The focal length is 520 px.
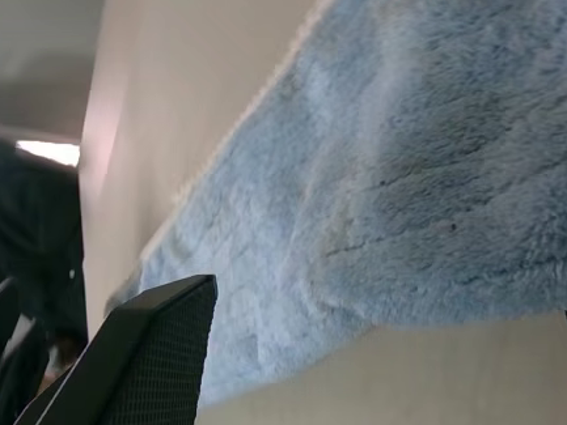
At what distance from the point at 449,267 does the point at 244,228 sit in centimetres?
10.6

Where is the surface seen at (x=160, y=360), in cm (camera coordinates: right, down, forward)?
(-1.7, 2.1, 7.4)

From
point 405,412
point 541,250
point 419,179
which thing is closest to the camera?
point 541,250

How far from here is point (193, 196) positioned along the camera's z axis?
8.59 inches

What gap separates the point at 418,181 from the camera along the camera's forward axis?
9.1cm

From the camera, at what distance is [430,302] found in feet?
0.28

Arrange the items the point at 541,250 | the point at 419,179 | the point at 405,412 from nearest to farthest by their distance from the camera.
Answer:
the point at 541,250, the point at 419,179, the point at 405,412

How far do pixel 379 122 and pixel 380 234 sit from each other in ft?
0.08

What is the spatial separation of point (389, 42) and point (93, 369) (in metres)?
0.08

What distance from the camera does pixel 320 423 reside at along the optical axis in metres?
0.17

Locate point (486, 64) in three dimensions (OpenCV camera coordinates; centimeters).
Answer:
(3.3, -2.4, 8.3)

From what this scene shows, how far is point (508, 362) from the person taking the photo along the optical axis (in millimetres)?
106

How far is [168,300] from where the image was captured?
83 mm

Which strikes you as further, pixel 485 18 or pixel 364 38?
pixel 364 38

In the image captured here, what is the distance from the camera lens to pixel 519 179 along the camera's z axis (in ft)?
0.24

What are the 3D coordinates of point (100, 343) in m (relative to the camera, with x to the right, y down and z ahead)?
(-0.025, 0.018, 0.072)

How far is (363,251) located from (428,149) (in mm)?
23

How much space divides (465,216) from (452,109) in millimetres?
20

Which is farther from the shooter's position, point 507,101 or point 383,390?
point 383,390

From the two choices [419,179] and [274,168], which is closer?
[419,179]

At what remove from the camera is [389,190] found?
0.318 ft

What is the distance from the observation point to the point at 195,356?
90 mm
